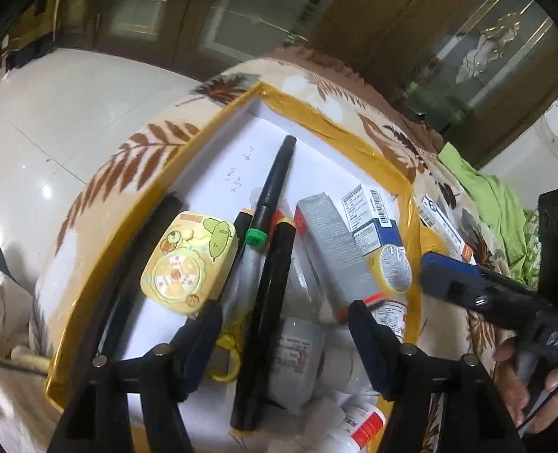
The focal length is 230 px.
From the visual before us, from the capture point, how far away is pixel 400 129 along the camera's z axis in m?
0.435

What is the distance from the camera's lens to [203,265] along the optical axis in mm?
123

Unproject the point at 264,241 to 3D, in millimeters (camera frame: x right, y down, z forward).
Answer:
(-9, 9, 146)

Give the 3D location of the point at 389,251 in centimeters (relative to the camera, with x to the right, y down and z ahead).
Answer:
(8.1, 1.8, 15.5)

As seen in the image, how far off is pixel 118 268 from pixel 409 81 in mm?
1074

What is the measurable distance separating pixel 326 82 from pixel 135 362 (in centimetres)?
49.9

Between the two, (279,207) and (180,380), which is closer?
(180,380)

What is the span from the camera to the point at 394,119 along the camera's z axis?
1.500ft

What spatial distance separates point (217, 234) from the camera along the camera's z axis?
0.134 metres

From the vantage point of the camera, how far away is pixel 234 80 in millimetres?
296

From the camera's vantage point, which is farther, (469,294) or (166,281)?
(166,281)

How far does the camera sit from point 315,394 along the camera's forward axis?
119 mm

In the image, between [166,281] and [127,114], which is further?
[127,114]

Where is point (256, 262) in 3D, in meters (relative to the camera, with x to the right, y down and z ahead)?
(-0.014, 0.023, 0.149)

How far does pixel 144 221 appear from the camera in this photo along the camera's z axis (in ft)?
0.427

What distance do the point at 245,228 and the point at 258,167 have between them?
0.248ft

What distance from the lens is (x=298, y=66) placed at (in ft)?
1.317

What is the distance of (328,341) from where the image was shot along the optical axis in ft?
0.458

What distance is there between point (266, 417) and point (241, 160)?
0.672 ft

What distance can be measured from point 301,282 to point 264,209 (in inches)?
2.18

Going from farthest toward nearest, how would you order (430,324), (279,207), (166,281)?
(430,324) > (279,207) > (166,281)

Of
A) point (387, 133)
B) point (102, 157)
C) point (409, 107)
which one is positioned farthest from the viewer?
point (409, 107)

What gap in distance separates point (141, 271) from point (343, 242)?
0.132 meters
